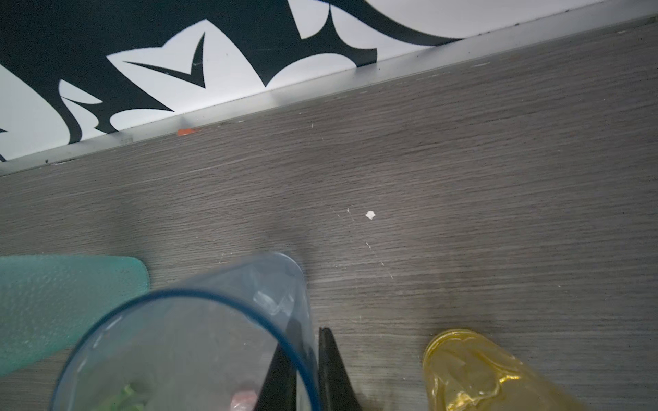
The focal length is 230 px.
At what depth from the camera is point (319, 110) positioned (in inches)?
9.03

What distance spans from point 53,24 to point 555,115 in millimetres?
383

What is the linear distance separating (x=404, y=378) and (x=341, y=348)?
5.3 cm

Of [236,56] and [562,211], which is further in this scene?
[236,56]

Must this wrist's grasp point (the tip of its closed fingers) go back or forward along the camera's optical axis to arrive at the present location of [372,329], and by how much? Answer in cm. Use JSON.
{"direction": "forward", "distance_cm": 9.9}

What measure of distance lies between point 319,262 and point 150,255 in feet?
0.653

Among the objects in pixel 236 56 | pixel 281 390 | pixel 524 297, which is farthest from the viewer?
pixel 236 56

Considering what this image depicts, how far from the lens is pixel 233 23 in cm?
18.0

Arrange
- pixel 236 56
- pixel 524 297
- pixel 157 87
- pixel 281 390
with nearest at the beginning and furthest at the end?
pixel 281 390 < pixel 524 297 < pixel 236 56 < pixel 157 87

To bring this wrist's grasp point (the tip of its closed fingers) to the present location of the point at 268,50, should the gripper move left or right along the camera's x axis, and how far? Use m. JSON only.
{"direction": "left", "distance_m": 0.045}

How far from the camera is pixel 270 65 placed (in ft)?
0.724

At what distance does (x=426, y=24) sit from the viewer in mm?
190

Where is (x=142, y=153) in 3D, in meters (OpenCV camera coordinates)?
(-0.215, -0.061, 0.282)

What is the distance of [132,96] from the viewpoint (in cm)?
24.5

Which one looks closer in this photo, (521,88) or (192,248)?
(521,88)

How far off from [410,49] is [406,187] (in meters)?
0.120

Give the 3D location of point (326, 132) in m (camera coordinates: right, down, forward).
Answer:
(0.007, -0.067, 0.225)

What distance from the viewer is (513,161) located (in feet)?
0.599

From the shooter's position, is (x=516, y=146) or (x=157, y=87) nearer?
(x=516, y=146)

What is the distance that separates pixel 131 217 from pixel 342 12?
0.990ft

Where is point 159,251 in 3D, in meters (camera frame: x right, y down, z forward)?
(-0.179, 0.047, 0.259)

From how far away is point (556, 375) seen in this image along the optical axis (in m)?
0.162

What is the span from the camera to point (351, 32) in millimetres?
192

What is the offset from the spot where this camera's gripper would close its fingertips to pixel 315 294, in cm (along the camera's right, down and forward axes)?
(-0.4, 2.3, 11.4)

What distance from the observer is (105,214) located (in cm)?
28.7

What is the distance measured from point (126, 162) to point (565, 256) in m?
0.445

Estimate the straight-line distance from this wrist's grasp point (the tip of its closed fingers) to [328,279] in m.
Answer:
0.113
